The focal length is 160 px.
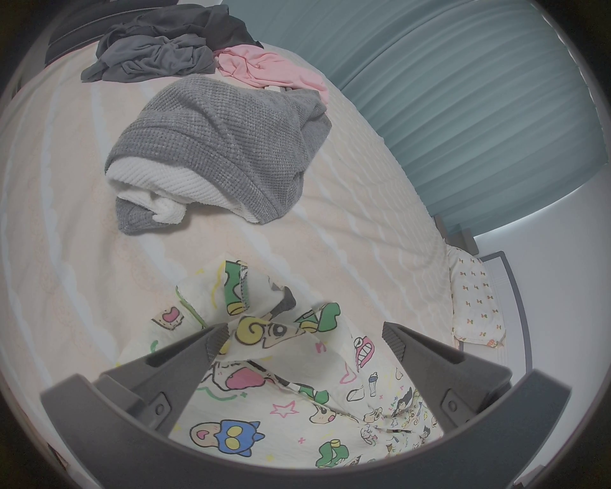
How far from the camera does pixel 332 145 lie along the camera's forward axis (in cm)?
34.5

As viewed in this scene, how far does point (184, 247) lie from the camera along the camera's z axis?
0.382ft

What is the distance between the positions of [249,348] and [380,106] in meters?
1.441

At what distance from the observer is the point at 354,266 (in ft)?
0.778

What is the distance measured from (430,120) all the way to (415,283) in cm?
120.7

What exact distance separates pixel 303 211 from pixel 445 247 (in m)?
1.234

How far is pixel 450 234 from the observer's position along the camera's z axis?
4.132ft

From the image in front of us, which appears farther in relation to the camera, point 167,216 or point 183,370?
point 167,216

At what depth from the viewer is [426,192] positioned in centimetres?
115.4

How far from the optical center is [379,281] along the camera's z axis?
0.266 meters

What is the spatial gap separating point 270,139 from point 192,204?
0.091 m

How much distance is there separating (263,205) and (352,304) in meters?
0.167

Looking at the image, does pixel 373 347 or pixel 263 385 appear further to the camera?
pixel 373 347

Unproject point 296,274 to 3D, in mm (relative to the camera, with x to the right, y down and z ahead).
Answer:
(-8, 32, 175)

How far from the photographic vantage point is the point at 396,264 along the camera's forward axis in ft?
1.065

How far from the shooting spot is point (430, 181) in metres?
1.083

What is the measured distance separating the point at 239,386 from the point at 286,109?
250 millimetres

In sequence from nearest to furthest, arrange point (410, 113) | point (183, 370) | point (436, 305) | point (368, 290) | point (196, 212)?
1. point (183, 370)
2. point (196, 212)
3. point (368, 290)
4. point (436, 305)
5. point (410, 113)

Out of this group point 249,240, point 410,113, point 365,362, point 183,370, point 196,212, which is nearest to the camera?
point 183,370

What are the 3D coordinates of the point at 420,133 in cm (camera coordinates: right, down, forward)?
(83.2, -79.6, 89.2)

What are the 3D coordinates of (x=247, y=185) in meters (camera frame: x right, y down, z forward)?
(-0.045, -0.046, 0.122)

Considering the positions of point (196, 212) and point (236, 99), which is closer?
point (236, 99)

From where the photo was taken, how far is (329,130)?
0.302 meters
